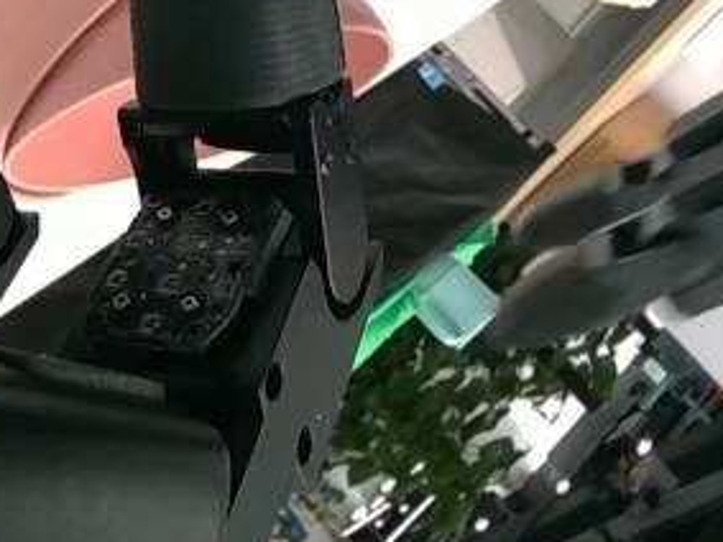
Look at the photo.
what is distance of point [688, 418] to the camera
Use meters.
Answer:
5.06
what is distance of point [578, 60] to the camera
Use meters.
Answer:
1.98
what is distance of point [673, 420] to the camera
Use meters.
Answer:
5.09
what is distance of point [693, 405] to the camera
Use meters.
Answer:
5.04
